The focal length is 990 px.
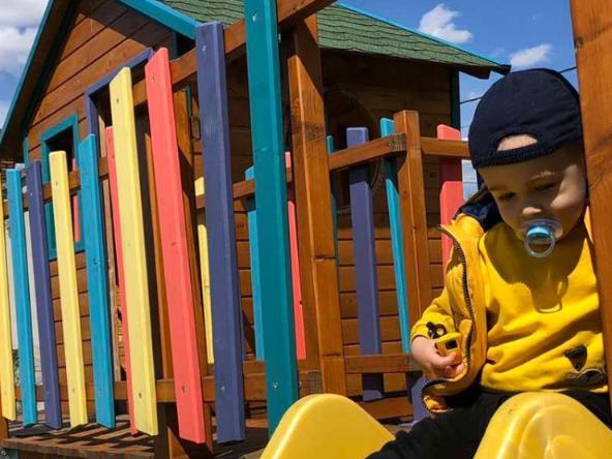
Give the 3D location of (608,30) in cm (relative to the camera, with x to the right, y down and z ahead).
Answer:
(43, -28, 142)

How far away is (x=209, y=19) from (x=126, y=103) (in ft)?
16.5

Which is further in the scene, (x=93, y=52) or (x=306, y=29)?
(x=93, y=52)

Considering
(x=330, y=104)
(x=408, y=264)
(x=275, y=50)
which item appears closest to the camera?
(x=275, y=50)

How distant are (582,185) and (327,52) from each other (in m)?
6.42

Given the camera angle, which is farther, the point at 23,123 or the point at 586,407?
the point at 23,123

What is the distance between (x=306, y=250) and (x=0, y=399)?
2079 millimetres

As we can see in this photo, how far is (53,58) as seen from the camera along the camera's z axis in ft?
30.5

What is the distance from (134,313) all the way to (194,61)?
0.67 metres

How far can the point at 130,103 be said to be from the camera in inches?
104

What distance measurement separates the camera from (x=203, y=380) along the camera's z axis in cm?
247

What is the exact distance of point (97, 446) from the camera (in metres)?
3.17

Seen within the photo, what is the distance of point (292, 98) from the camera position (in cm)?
242

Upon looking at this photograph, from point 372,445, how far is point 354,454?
0.06 metres

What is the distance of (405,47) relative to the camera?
870 centimetres

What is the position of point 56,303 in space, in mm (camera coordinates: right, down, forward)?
(-2248, 668, 8909)

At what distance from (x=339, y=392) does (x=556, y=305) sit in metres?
0.74

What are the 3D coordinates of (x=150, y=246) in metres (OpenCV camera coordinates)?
(-0.42, 0.05, 2.67)

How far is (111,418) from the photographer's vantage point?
2.85 metres

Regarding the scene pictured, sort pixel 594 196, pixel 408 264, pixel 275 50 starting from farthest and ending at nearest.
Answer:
pixel 408 264 > pixel 275 50 > pixel 594 196

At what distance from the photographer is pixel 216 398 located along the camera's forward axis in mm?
2377

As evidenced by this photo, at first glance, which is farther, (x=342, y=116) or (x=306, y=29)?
(x=342, y=116)

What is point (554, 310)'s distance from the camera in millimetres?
1758
